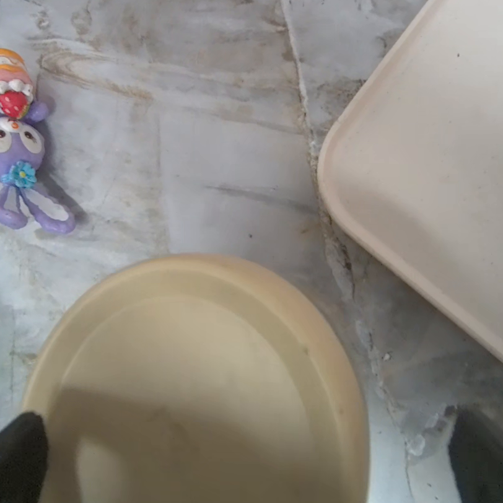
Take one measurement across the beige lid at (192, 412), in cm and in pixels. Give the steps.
Physical size ≈ 7.4 cm
Edges: (39, 412), (365, 412)
Apparent size = 365 - 39 = 326 px
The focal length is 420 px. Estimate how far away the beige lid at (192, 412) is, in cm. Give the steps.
Distance from the camera = focal length * physical size / apparent size = 420 * 7.4 / 326 = 9.5 cm
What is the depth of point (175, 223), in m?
0.216
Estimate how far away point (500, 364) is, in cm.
18.4
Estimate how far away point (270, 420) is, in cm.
8.7
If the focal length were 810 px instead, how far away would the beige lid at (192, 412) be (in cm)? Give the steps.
Distance from the camera = focal length * physical size / apparent size = 810 * 7.4 / 326 = 18.4 cm
